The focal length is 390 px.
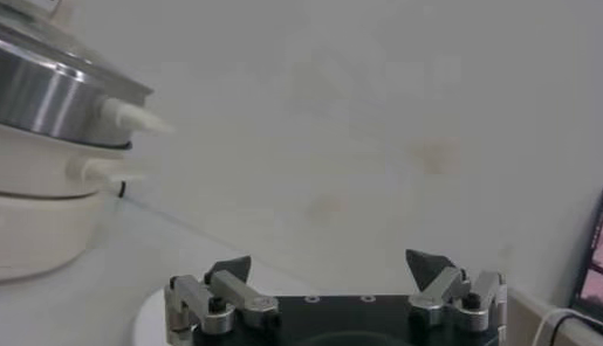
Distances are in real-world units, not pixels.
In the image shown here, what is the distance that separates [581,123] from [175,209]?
812mm

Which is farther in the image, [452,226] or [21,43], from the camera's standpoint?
[452,226]

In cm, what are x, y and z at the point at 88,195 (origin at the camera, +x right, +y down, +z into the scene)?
(-22.5, 2.4, 41.2)

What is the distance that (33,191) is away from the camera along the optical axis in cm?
34.7

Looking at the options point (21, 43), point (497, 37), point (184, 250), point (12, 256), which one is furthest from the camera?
point (497, 37)

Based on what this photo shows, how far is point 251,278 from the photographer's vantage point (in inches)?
25.08

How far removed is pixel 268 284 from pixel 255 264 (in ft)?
0.233

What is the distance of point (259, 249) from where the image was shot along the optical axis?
0.748m

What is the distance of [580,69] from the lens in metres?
0.729

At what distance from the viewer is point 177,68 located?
29.48 inches

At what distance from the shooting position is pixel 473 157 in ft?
2.420

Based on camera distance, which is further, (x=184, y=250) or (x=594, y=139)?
(x=594, y=139)

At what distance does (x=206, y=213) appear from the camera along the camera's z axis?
0.746m

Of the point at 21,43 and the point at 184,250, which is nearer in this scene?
the point at 21,43

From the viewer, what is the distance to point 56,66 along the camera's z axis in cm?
32.6

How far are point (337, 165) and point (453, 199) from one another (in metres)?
0.237

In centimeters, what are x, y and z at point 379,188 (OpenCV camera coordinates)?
(15.1, 3.0, 74.0)

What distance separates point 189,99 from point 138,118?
0.384 m

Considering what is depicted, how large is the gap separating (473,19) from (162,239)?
0.691m

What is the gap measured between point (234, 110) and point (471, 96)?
17.89 inches

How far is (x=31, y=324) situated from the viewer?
33.5cm

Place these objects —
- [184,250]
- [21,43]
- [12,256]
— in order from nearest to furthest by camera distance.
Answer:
[21,43] < [12,256] < [184,250]

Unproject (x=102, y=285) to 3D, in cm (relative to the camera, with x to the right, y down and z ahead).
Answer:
(-22.3, 12.6, 43.7)
